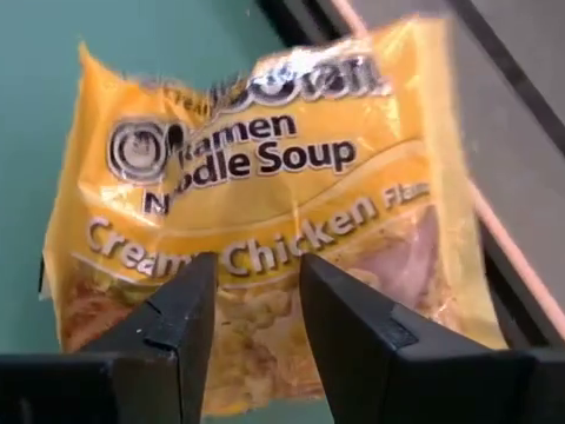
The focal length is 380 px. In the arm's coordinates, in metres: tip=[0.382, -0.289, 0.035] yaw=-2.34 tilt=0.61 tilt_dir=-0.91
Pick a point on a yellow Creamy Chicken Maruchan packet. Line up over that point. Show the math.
Yellow Creamy Chicken Maruchan packet: pixel (254, 177)
Spot straight below the gripper: (268, 276)
Offset right in the image ≈ -0.006 m
Offset up in the image ≈ 0.026 m
Image right, in the arm's axes = (cos(yaw), sin(yaw)) = (cos(-2.34), sin(-2.34)) = (-0.696, -0.718)
Image up, in the arm's axes = (-sin(yaw), cos(yaw)) = (0.718, -0.696)
Move = offset right × image right + offset up × image up = -0.006 × (-0.696, -0.718) + 0.026 × (0.718, -0.696) = (0.023, -0.014) m
Goal = tip + move = (0.382, -0.289) + (0.023, -0.014) = (0.405, -0.303) m
Length of the move = √(0.023² + (-0.014)²) = 0.027 m
Lined up to begin with (within 0.02 m)? 0.027 ≥ 0.02, so no
